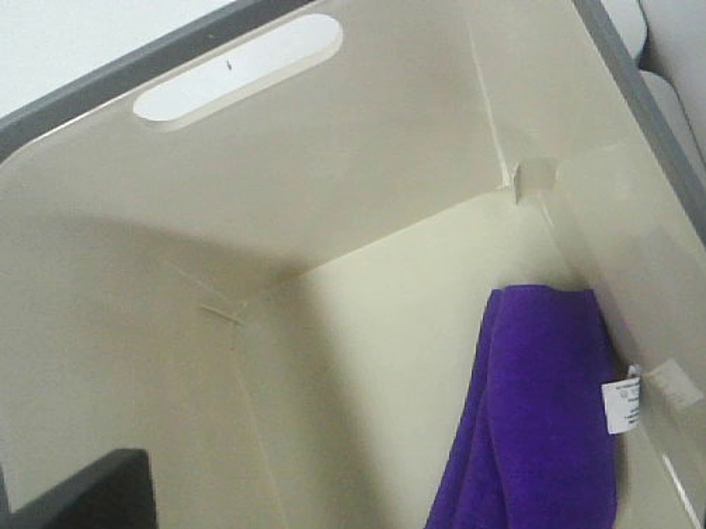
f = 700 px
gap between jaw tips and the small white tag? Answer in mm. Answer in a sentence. From the fingertips, the distance to the small white tag comes to 256 mm.
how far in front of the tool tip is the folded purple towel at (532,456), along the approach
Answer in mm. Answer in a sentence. Only counting the approach direction, the folded purple towel is forward of the fingertip plane by 195 mm.
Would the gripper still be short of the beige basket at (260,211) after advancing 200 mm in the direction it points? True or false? True.
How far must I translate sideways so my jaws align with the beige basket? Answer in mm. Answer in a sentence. Taken left-right from the claw, the beige basket is located 79 mm left.
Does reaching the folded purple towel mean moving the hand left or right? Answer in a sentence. With the gripper as reference, the folded purple towel sits to the right.
